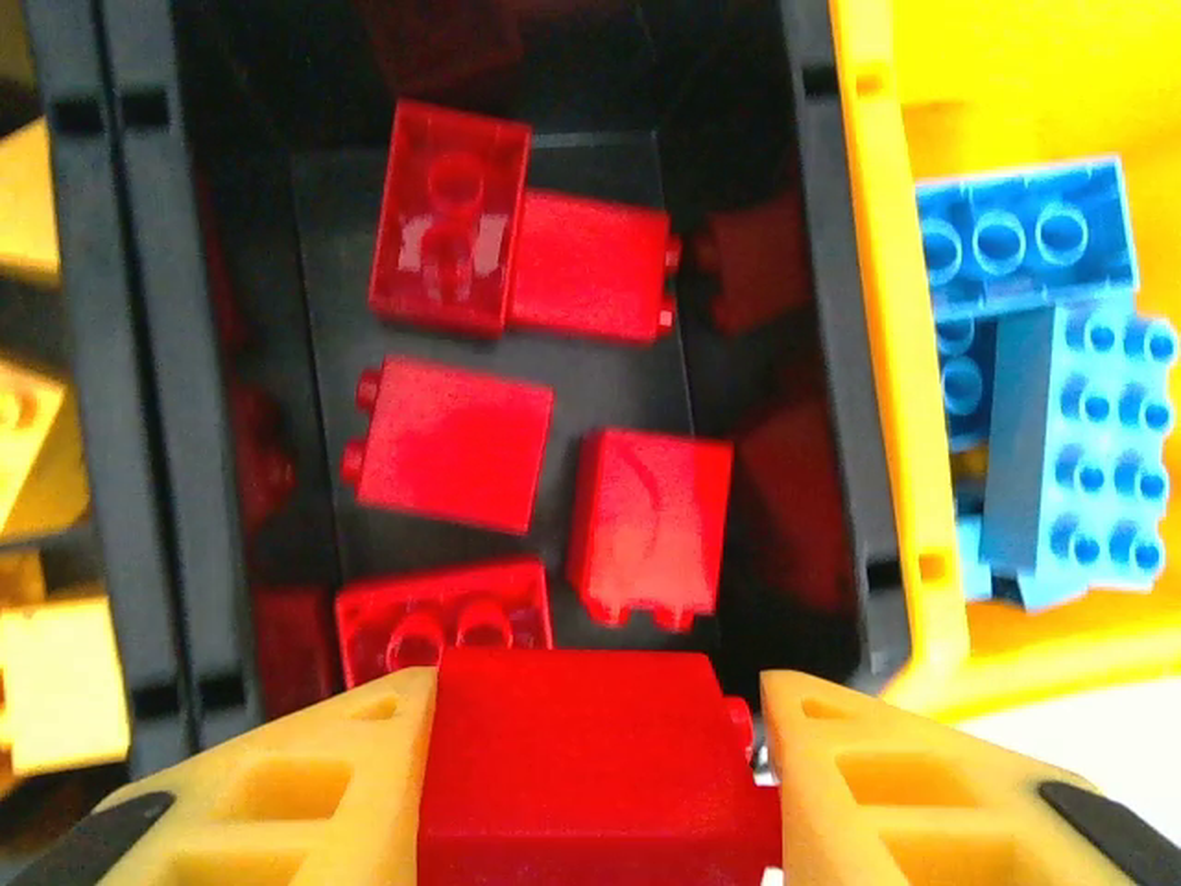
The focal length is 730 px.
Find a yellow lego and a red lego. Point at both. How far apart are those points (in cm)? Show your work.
Yellow lego: at (43, 471), depth ≈ 14.8 cm
Red lego: at (650, 506), depth ≈ 16.7 cm
Difference in the image plane ≈ 12.6 cm
Depth difference = 16.7 - 14.8 = 1.9 cm
Distance = sqrt(difference in the image plane^2 + depth difference^2) = sqrt(12.6^2 + 1.9^2) = 12.7 cm
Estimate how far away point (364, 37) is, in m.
0.141
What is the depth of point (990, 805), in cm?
6.1
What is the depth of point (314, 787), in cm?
7.2
